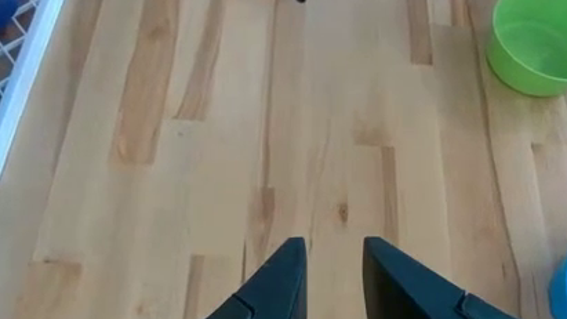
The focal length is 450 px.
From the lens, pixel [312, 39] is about 473 millimetres away.
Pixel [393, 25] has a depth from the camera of 482 millimetres.
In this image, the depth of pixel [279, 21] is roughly 484 millimetres.
